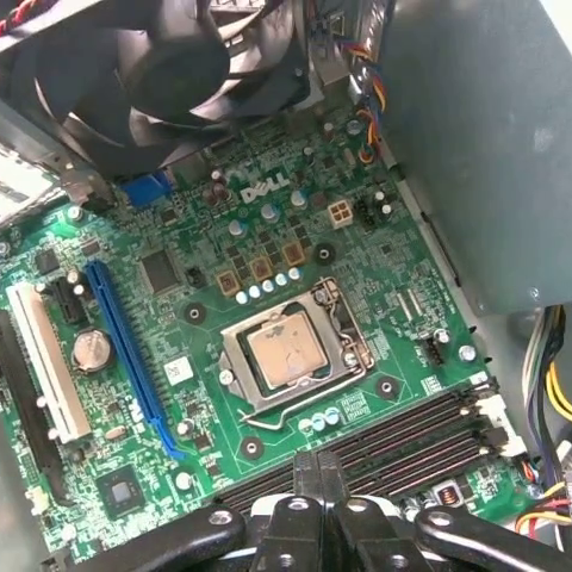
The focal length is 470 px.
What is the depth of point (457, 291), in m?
0.25
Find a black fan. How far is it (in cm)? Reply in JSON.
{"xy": [137, 82], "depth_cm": 15.1}
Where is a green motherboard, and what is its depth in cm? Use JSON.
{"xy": [291, 259], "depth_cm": 24.4}
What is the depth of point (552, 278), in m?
0.16
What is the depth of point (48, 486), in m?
0.23
